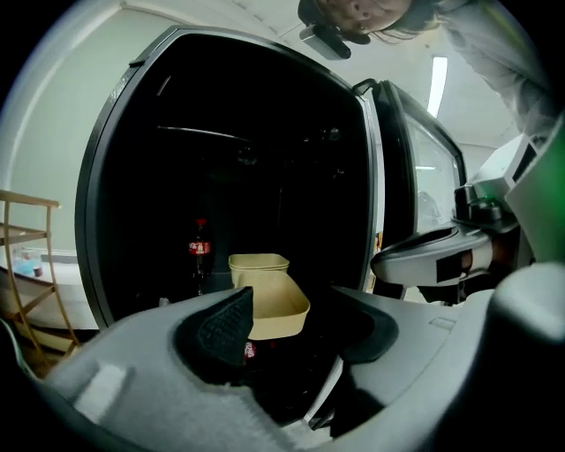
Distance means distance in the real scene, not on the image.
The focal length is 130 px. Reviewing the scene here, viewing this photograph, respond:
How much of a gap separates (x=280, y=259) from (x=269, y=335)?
10.28 inches

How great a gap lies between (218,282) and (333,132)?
46.6 centimetres

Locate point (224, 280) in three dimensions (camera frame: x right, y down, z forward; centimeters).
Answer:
(-17.7, 16.8, 36.4)

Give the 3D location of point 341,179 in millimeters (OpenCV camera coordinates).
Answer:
(112, -87, 240)

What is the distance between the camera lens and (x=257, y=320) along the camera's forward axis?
0.169 meters

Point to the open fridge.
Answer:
[110,221]

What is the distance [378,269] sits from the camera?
108 millimetres

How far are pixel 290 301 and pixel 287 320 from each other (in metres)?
0.100

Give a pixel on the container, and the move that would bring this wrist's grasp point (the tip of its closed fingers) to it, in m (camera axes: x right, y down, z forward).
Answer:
(281, 306), offset (-0.014, 0.136, 0.167)

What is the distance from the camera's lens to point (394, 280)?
3.94 inches

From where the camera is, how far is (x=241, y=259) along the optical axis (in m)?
0.413

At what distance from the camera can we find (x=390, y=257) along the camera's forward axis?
100 mm

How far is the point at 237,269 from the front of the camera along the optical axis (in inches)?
12.13

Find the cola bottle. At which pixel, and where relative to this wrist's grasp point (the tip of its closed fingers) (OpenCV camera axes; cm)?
(199, 249), offset (-22.1, 1.0, 19.4)

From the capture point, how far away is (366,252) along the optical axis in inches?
7.72

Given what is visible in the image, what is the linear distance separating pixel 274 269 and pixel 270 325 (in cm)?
17.2

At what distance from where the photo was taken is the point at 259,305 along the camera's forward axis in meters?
0.277
